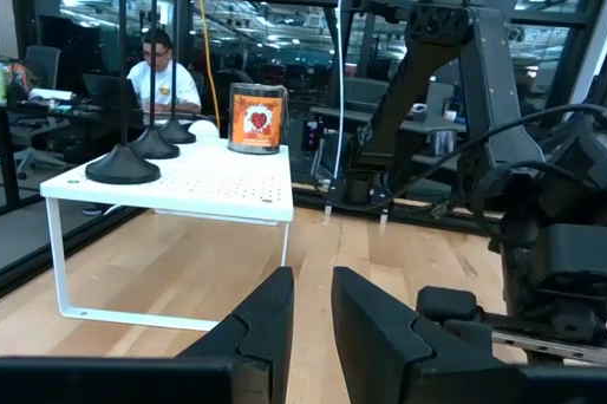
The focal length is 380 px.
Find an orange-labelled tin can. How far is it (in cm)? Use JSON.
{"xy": [256, 106], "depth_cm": 51.9}
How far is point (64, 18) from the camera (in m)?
3.182
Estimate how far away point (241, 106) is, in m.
0.521
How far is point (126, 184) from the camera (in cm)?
35.0
